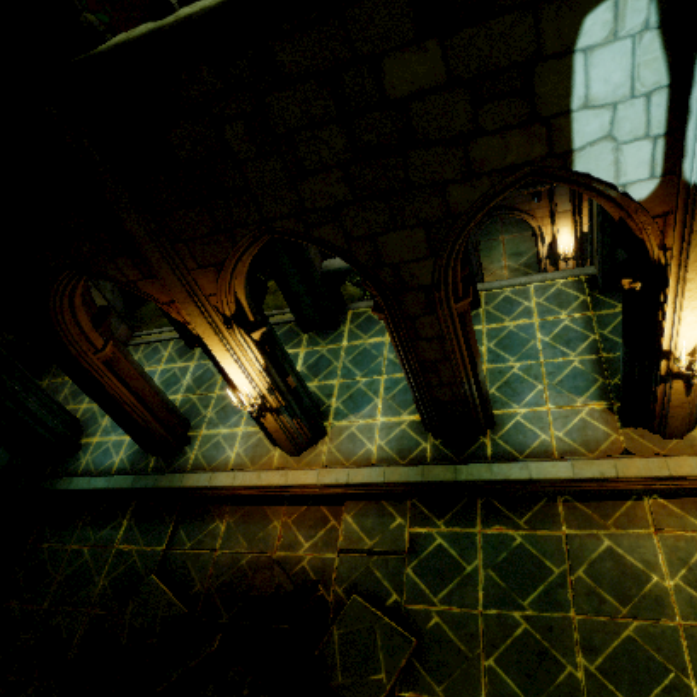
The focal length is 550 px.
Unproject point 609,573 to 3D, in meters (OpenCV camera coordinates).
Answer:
(3.40, 2.97, 7.49)

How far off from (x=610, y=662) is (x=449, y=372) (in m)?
3.99

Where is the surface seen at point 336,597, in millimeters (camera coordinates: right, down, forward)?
(-213, 3780, 8320)

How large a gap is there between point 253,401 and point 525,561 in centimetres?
458

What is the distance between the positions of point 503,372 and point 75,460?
928cm

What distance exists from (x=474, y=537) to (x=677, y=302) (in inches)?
168

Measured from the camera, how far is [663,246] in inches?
236

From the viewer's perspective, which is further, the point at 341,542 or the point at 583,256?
the point at 583,256

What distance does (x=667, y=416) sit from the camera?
7.85m

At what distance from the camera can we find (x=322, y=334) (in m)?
12.1

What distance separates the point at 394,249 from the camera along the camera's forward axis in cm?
642

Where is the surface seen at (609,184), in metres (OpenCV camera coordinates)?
(2.53, -1.60, 5.53)

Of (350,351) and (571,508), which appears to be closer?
(571,508)

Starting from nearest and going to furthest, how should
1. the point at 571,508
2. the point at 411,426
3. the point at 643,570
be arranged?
1. the point at 643,570
2. the point at 571,508
3. the point at 411,426

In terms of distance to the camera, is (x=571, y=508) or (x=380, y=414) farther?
(x=380, y=414)

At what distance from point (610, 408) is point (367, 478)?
13.0ft

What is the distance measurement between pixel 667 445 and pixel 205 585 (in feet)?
24.7

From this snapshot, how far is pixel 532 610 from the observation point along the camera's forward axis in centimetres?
746

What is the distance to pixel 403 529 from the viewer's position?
8684 millimetres

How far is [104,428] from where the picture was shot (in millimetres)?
12229

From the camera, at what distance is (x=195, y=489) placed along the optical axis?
10.1 meters

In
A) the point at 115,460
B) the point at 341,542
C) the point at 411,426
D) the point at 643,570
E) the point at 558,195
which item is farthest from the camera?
the point at 558,195

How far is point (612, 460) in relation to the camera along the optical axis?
811 cm
